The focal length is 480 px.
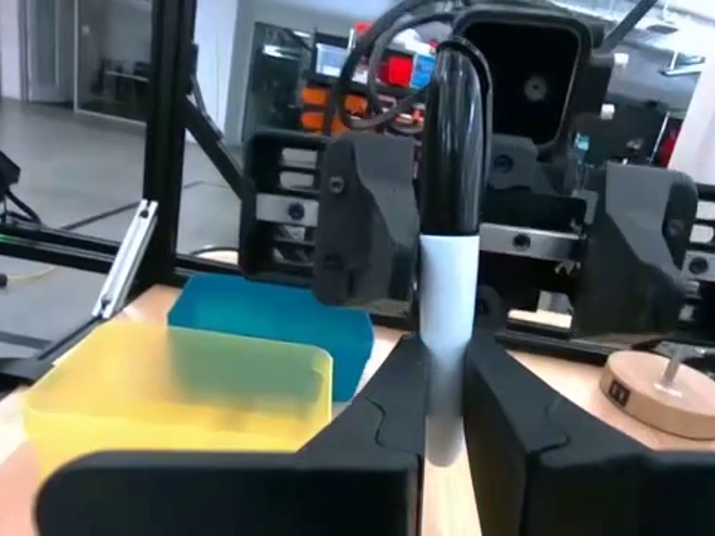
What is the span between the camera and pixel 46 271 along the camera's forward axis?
2.49m

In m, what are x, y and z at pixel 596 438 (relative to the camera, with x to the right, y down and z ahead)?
(0.030, 0.021, 0.058)

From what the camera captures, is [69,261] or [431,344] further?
[69,261]

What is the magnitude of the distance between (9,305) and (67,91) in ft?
13.15

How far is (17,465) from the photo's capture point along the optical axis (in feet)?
1.08

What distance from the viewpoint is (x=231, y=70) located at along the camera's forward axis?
4784 mm

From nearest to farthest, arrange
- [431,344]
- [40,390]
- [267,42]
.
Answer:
[431,344] → [40,390] → [267,42]

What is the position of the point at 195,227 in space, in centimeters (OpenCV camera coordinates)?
(-106.4, -27.1, 327.0)

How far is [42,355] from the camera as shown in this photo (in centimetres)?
43.9

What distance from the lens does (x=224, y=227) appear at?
11.097 ft

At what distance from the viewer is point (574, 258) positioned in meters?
0.17

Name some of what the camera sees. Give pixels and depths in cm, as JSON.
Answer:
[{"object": "black-capped white marker", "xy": [449, 255], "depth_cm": 9.3}]

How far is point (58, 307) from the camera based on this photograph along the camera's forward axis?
218.2cm

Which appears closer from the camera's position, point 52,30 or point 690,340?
point 690,340

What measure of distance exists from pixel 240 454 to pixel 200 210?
380.9 cm

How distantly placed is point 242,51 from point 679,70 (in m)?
4.05

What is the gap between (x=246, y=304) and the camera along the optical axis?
0.52 metres

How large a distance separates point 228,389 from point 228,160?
284 mm
